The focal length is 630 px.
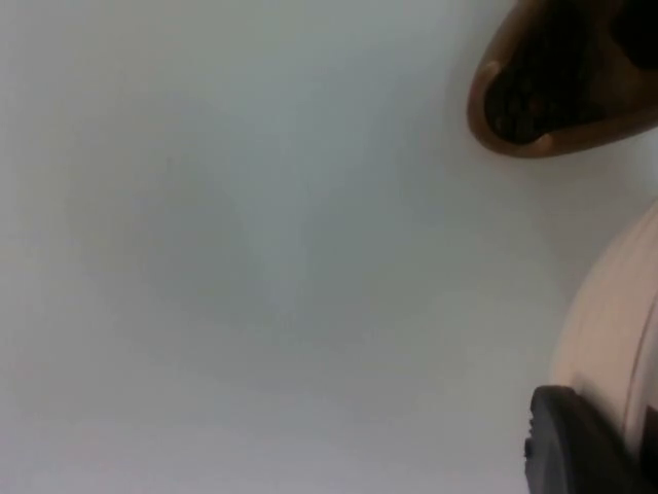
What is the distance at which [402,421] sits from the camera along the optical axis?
0.246 metres

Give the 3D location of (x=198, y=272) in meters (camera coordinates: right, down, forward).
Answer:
(-0.052, 0.005, 0.246)

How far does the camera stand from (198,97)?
0.249 meters

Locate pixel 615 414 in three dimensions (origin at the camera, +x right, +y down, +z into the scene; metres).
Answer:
(0.047, 0.026, 0.106)

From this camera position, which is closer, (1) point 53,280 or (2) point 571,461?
(2) point 571,461

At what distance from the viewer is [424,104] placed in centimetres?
25.0

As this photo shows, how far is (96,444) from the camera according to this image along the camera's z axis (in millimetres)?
243

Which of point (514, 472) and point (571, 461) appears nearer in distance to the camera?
point (571, 461)

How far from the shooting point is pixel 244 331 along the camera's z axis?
24.6cm

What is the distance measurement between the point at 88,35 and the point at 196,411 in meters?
0.152

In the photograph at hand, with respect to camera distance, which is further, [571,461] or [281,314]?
[281,314]

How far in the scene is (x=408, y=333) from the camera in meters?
0.247

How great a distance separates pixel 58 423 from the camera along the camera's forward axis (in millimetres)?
243

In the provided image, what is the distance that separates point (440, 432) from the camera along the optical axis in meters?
0.246

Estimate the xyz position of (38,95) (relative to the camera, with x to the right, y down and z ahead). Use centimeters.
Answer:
(-11.4, -6.3, 24.7)

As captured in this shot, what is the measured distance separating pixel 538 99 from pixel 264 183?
0.351 feet

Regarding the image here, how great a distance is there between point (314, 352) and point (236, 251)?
50 millimetres

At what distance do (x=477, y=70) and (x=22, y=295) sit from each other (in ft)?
0.626

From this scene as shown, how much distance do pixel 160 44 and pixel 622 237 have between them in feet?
0.639

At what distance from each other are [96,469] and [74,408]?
0.081 feet

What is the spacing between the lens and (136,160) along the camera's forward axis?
24.7cm
